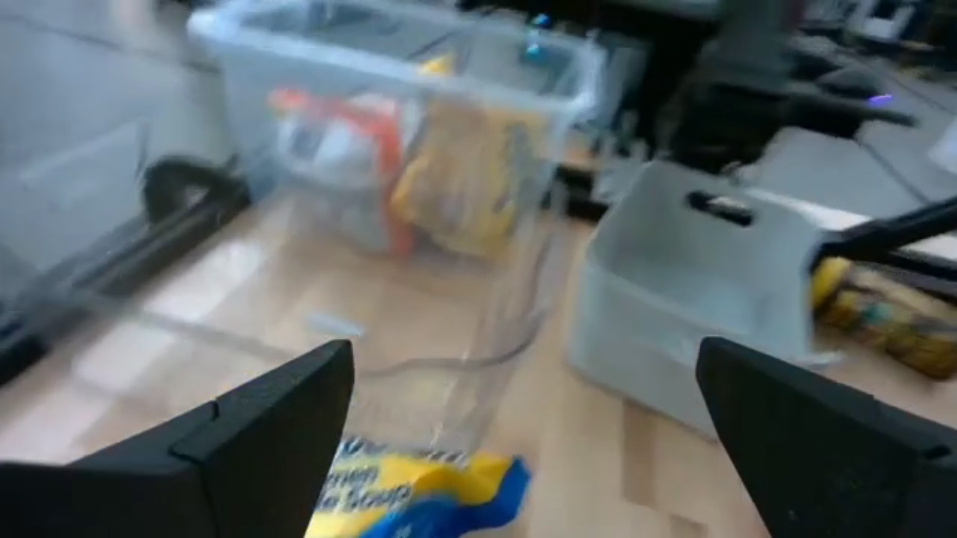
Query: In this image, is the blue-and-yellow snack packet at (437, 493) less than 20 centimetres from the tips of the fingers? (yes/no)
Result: yes
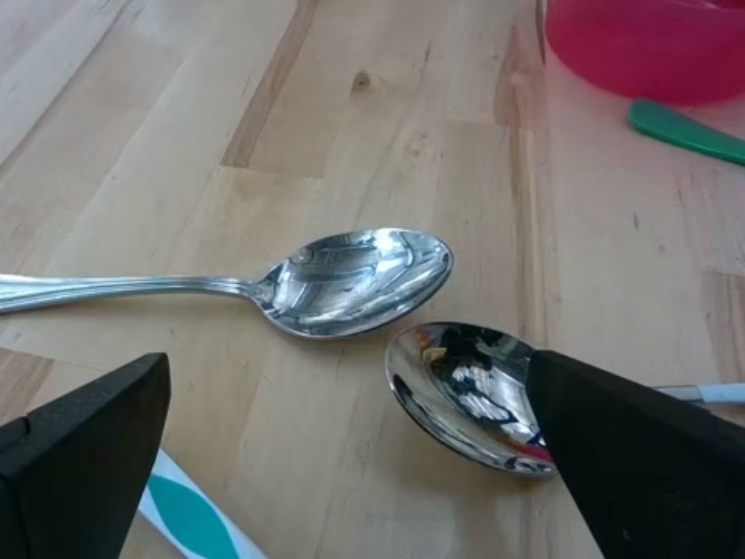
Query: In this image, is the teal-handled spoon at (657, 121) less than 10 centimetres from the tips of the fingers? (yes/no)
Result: no
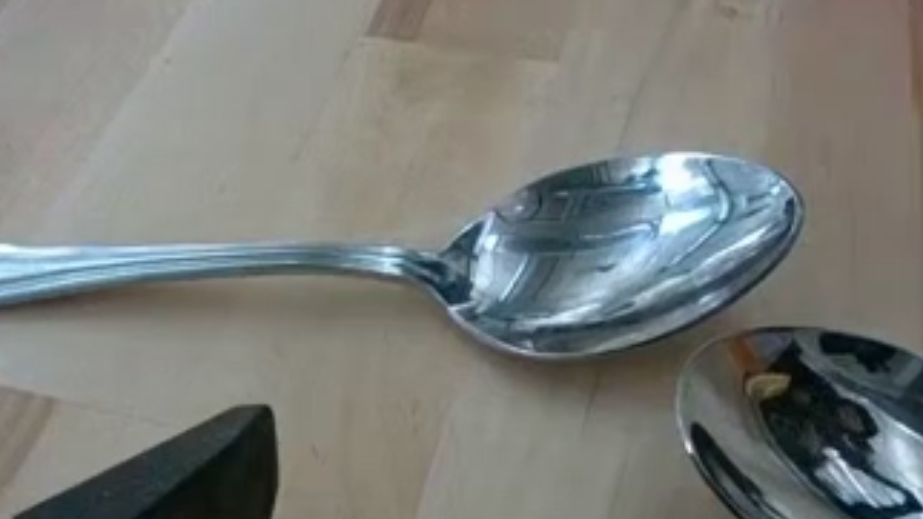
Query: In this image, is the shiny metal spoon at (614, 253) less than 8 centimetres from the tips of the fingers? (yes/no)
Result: yes
